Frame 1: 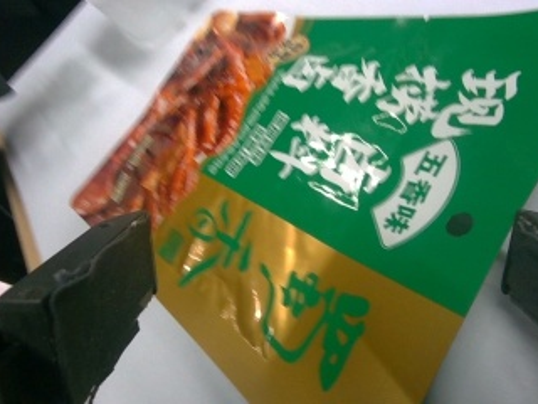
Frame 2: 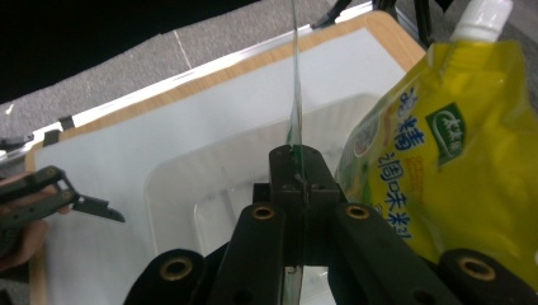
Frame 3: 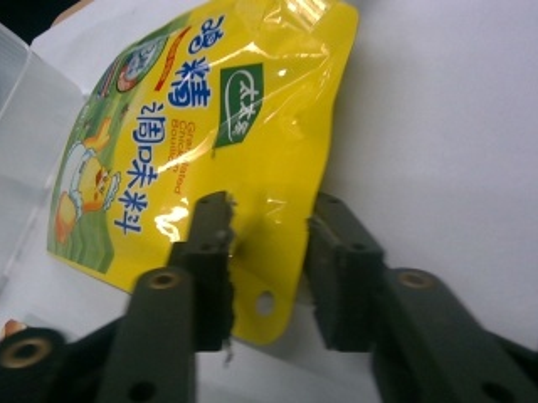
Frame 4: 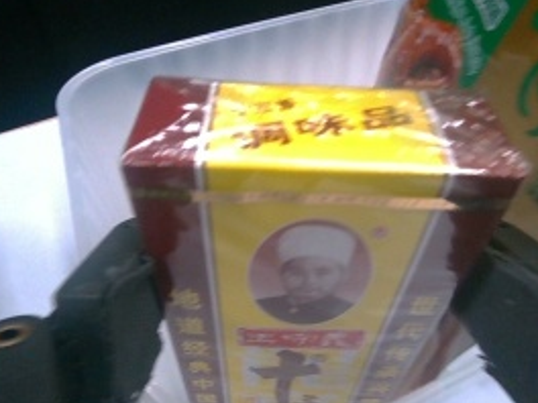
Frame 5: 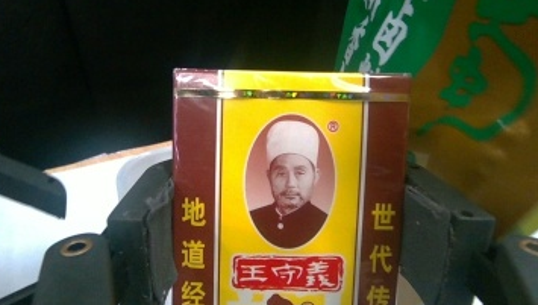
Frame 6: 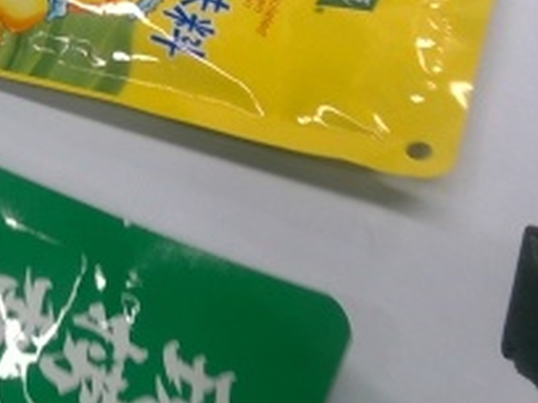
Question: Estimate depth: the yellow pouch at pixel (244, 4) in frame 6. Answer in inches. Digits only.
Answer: 7.7

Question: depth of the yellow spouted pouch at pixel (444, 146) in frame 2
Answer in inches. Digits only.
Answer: 6.1

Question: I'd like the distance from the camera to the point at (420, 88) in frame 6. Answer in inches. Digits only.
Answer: 7.1

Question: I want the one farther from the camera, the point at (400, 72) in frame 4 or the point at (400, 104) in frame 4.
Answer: point at (400, 72) in frame 4

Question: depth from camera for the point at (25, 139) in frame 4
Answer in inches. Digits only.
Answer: 11.8

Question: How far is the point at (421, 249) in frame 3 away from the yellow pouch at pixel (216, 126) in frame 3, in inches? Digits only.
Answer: 2.6

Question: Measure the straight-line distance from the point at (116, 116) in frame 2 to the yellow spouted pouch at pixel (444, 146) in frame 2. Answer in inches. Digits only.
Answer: 15.7

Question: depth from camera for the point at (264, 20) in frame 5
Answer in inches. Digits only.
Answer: 47.0

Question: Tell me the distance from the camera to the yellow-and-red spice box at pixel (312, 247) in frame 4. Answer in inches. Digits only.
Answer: 3.0

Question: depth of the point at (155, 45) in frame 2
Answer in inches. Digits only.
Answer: 53.3

